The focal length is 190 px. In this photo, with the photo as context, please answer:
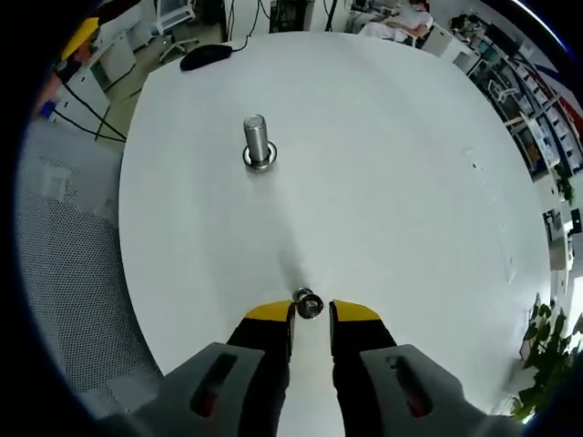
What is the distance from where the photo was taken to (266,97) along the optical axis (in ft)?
0.778

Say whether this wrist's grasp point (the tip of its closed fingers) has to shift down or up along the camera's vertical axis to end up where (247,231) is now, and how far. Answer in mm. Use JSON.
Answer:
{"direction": "up", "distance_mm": 41}

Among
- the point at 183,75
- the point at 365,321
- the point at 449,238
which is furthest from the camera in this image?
the point at 183,75

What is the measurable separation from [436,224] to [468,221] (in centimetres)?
8.6

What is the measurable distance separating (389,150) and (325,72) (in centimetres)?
18.9

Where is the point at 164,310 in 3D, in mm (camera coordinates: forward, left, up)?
(149, 156, -103)

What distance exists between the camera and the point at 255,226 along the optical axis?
0.188m

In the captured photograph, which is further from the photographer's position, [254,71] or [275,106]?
[254,71]

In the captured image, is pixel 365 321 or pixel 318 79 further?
pixel 318 79

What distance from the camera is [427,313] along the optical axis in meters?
0.184

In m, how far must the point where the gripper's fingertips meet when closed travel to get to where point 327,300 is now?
0.058

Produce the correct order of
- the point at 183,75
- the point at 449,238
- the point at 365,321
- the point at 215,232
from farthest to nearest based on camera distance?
the point at 183,75, the point at 449,238, the point at 215,232, the point at 365,321

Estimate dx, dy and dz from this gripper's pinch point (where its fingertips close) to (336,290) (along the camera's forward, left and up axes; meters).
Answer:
(0.053, -0.018, -0.018)

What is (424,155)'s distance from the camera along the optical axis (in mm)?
246

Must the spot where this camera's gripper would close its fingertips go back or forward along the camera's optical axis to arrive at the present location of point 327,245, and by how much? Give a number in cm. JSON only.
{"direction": "forward", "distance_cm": 6.4}

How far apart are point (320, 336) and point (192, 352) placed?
0.142 metres

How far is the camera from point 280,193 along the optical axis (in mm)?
200

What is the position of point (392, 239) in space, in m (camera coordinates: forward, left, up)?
(0.202, -0.097, -0.026)

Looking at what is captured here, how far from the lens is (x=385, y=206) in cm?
21.2

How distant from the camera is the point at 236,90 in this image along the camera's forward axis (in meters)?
0.237

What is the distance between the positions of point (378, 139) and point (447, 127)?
208mm

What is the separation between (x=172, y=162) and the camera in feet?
0.639

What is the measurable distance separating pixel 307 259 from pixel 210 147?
0.176 m

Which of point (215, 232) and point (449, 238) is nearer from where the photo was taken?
point (215, 232)

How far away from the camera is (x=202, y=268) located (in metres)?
0.170

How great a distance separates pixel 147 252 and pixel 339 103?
1.071 ft

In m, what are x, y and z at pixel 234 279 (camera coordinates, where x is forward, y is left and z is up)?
(0.172, 0.070, -0.060)
